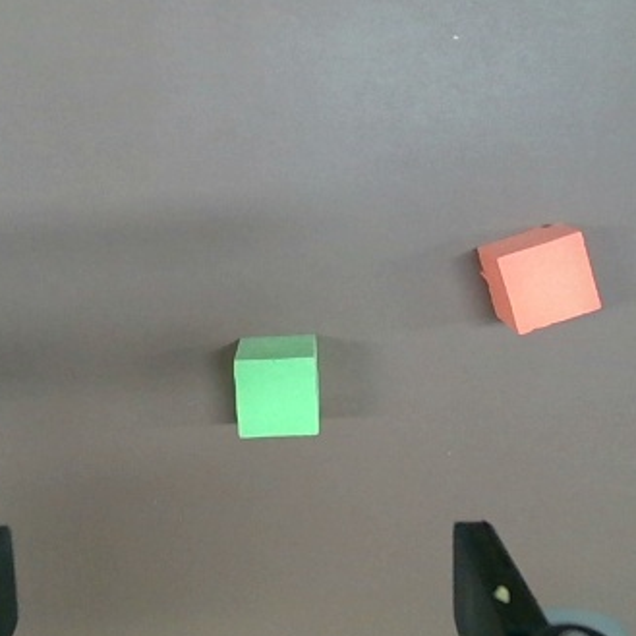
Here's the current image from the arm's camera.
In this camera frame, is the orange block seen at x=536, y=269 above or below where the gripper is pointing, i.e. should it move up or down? up
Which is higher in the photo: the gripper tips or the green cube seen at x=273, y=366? the green cube seen at x=273, y=366
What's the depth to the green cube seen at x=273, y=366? 0.540 metres
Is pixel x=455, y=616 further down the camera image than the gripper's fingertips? yes
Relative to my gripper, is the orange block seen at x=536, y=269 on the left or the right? right
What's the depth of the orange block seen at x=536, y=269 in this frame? 0.523 metres
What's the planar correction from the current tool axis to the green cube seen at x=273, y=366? right 0.006 metres; down 0.059 metres
